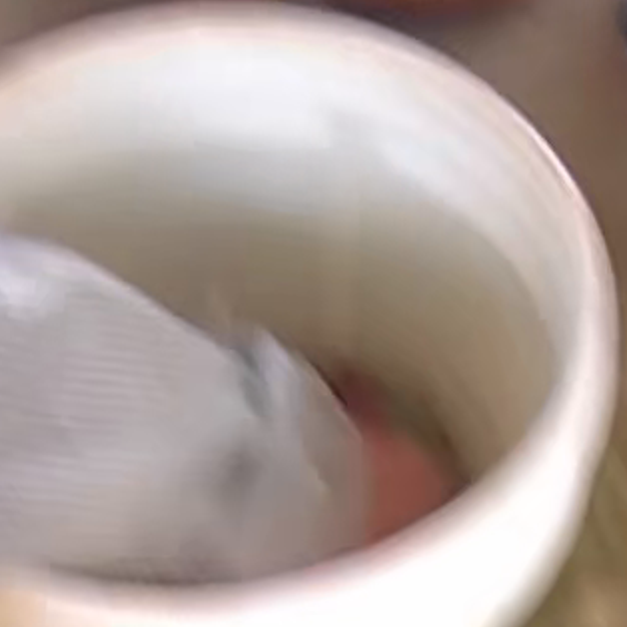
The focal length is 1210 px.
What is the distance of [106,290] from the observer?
1.367 feet

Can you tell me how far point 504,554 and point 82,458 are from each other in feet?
0.472

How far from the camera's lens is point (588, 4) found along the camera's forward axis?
103.0 cm

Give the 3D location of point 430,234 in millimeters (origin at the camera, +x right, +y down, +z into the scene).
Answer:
(59, -40, 608)

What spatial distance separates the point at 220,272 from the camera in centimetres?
64.5

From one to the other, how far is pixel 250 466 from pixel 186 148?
0.182 m

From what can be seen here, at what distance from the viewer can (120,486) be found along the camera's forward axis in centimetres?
40.8

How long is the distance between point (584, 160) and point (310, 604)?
83.6cm

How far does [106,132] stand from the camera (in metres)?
0.577

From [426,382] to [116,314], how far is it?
11.19 inches

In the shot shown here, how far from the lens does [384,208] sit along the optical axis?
23.73 inches

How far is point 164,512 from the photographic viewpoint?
427 millimetres

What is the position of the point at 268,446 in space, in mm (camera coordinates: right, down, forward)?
(-18, 52, 491)

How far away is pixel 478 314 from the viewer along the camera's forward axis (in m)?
0.630

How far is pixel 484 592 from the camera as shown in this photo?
42.1cm

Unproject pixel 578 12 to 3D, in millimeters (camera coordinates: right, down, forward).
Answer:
(233, -264, 1040)

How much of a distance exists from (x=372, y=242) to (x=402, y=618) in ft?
0.822

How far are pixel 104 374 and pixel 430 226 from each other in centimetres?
24.5
